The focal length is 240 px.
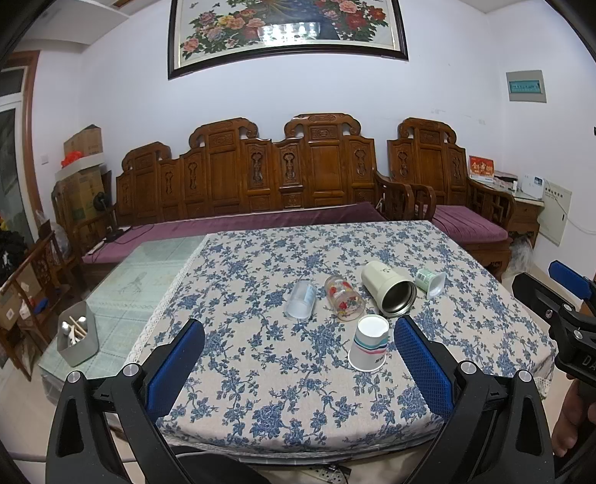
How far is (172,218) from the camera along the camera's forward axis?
5.364 feet

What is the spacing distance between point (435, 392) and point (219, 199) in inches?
66.73

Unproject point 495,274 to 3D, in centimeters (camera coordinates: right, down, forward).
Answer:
(127.8, 19.5, 111.0)

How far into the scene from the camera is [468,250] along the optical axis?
1044mm

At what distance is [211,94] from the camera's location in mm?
1400

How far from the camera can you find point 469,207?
4.787 ft

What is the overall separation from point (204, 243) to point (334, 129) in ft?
3.808

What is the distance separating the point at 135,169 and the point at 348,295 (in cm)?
195.5

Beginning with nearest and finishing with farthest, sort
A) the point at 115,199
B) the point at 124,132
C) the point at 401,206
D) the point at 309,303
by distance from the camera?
the point at 309,303, the point at 401,206, the point at 124,132, the point at 115,199

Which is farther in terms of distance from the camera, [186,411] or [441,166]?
[441,166]

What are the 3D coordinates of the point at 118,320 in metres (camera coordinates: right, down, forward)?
(-0.510, 0.213, 0.494)

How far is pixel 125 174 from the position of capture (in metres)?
1.557

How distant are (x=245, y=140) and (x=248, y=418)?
5.264 feet

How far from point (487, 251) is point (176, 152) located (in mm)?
2235

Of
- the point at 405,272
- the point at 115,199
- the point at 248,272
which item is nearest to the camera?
the point at 405,272

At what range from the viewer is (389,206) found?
1.280 meters

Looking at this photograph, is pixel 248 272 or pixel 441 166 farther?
pixel 441 166

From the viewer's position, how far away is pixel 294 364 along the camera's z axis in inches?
15.19

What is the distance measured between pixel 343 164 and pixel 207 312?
4.399ft

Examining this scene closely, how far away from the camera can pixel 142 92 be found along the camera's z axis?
1.335m

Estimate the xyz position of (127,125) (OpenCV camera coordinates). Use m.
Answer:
(-1.463, -1.020, 1.442)

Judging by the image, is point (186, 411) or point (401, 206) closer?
point (186, 411)

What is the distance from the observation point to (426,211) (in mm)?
1093
